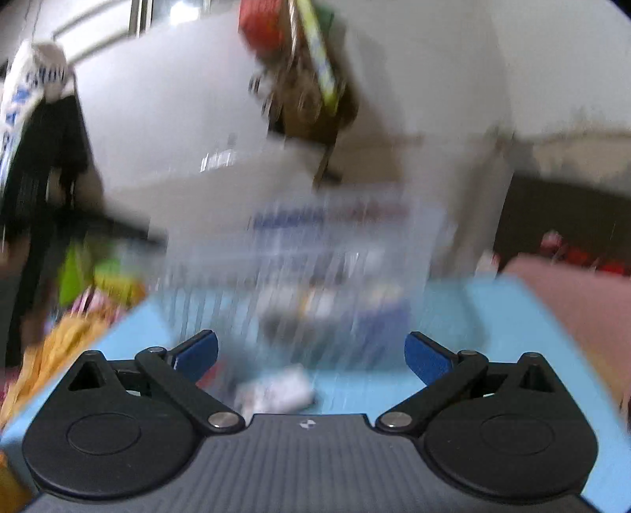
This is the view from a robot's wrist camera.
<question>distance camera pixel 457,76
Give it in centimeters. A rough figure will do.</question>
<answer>Pixel 457,76 sits about 94 centimeters away.</answer>
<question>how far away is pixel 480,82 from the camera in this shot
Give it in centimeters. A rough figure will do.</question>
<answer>About 94 centimeters.</answer>
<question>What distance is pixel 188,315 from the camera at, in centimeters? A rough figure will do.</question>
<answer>Its depth is about 24 centimeters.</answer>
